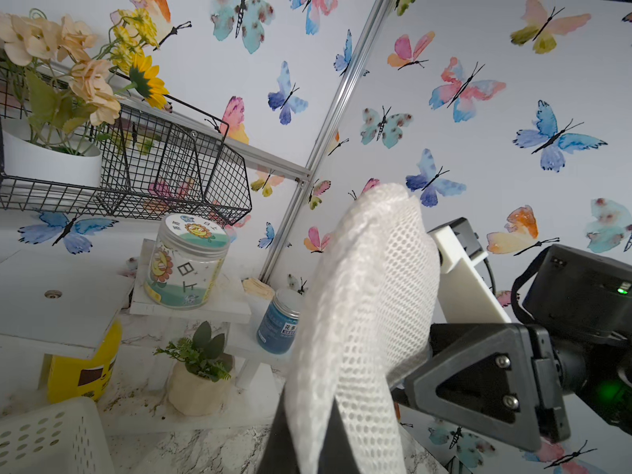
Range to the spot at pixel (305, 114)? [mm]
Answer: Approximately 750 millimeters.
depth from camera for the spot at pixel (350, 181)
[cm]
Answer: It's 80.9 centimeters away.
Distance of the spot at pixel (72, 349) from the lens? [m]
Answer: Around 0.286 meters.
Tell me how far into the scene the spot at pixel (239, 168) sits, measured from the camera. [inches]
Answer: Estimated at 25.2 inches.
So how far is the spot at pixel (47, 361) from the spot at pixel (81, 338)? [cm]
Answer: The distance is about 11.9 centimeters.
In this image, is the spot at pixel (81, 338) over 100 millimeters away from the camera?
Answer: yes
